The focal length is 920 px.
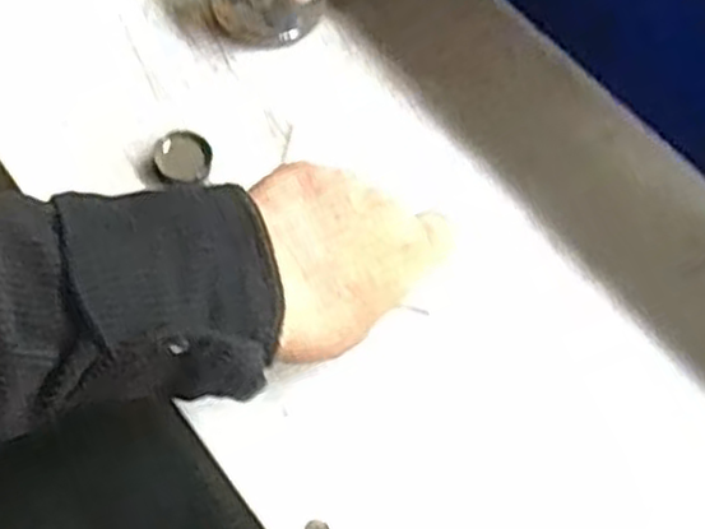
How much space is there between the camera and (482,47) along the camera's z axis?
22.31 inches

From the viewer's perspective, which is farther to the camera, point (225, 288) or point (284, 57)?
point (284, 57)

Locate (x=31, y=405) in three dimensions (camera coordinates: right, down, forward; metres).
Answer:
(-0.116, 0.051, 0.318)

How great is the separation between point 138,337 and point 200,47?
0.826 ft

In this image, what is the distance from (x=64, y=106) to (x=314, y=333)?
0.723 ft

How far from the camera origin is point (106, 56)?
50.9 centimetres

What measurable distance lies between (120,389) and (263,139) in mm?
195

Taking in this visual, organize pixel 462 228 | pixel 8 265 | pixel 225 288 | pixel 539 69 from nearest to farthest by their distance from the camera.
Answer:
1. pixel 8 265
2. pixel 225 288
3. pixel 462 228
4. pixel 539 69

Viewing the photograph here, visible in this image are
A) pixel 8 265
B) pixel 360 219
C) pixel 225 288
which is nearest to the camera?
pixel 8 265

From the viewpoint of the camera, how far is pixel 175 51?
52.1cm

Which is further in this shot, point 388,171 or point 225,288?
point 388,171

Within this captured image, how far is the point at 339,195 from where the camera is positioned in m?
0.387

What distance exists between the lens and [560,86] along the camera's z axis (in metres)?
0.553

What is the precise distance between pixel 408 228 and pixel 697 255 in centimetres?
19.5

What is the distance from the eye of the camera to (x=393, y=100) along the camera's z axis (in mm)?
533

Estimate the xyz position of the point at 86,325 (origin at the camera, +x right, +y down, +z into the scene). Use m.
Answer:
(-0.093, 0.021, 0.313)

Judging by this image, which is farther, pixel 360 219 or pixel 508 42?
pixel 508 42

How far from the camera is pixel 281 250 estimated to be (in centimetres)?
35.8

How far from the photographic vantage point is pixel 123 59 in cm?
51.1

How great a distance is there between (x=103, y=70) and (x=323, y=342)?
228mm

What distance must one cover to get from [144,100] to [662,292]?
0.948 feet

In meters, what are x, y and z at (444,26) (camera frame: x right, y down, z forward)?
(0.050, -0.140, 0.574)

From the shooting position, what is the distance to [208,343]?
32.5cm
